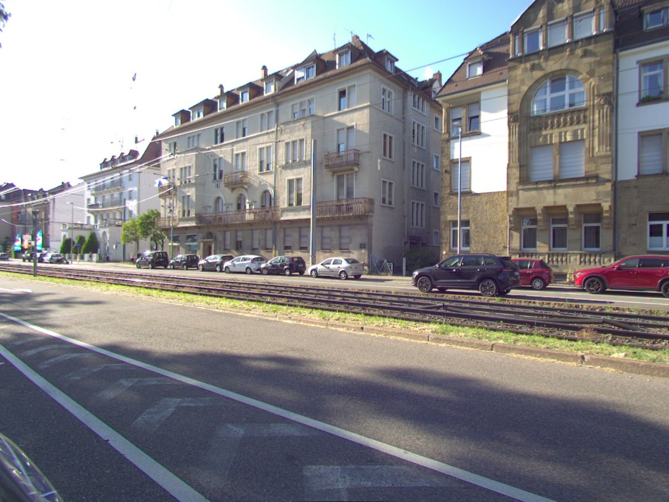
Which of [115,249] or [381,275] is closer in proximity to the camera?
[381,275]

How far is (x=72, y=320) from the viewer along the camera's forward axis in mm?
9434

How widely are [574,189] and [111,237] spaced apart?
218 feet

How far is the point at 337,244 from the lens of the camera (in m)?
33.5

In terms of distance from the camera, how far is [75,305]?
11992mm

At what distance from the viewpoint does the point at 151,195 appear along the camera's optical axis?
71969mm

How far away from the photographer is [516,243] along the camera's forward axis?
24164 millimetres

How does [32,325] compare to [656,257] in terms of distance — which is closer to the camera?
[32,325]

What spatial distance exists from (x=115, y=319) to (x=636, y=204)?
2325 cm

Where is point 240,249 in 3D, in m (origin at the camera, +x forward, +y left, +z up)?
(43.36, 9.71, 0.20)

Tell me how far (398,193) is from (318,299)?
72.0ft

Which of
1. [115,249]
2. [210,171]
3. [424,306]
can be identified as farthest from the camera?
[115,249]

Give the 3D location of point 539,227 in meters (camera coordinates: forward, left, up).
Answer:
(23.01, -11.45, 1.26)

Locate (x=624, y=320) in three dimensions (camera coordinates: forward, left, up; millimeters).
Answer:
(9346, -6622, -1534)

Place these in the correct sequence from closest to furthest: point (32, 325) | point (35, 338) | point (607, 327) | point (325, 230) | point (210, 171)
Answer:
point (35, 338) → point (607, 327) → point (32, 325) → point (325, 230) → point (210, 171)

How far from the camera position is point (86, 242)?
69617 millimetres

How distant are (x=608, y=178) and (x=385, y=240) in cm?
1623

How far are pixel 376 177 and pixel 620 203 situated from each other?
16.4 metres

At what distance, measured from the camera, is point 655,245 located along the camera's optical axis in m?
20.3

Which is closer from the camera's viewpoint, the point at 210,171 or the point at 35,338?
the point at 35,338

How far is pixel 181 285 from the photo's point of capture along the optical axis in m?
20.7

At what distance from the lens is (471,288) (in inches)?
620

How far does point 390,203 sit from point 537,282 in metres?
20.2
